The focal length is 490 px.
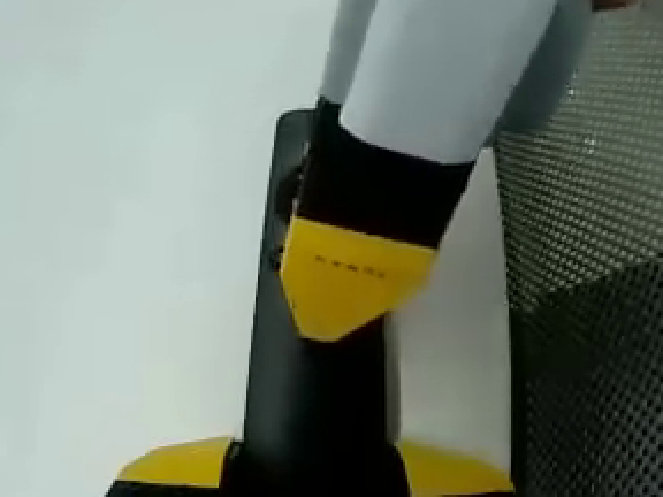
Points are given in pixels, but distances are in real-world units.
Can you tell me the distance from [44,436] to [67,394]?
17 mm

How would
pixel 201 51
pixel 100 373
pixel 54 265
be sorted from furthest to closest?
pixel 201 51 > pixel 54 265 > pixel 100 373

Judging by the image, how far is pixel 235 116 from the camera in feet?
0.665

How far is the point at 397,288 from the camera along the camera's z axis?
99 millimetres

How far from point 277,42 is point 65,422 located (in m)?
0.200

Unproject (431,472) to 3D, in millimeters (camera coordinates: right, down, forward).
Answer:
(21, 48, 94)

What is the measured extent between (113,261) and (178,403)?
59mm

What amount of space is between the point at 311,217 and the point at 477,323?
88mm

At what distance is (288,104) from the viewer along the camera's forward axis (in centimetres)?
20.7

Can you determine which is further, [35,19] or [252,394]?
[35,19]

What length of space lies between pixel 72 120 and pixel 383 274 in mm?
182

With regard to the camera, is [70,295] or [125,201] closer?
[70,295]

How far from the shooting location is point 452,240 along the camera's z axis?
6.68 inches

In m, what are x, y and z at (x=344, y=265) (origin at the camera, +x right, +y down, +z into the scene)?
(0.003, 0.003, 0.097)

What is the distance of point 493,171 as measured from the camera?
0.613 feet

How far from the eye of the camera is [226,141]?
0.640 feet

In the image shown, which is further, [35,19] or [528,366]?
[35,19]

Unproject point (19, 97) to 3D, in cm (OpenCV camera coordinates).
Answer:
(-16.8, -7.7, 21.3)

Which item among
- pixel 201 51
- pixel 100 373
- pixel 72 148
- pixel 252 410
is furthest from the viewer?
pixel 201 51

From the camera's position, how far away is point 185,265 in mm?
163

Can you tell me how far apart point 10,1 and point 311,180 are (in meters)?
0.358

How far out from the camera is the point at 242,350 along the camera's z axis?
148 millimetres

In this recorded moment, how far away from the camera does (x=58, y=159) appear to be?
0.621 feet
